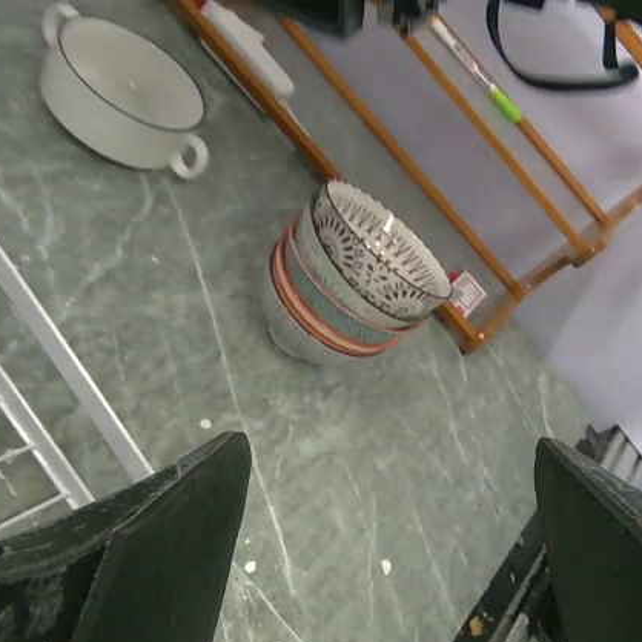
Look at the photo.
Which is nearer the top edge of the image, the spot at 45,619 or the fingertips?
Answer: The fingertips
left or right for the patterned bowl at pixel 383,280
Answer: Left
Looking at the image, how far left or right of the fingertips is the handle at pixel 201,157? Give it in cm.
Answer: Left 15.3 cm
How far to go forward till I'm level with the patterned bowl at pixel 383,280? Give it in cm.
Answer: 20.1 cm
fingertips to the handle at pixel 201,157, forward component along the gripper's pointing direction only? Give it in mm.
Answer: 333 mm
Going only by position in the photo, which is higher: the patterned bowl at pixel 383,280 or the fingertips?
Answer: The patterned bowl at pixel 383,280
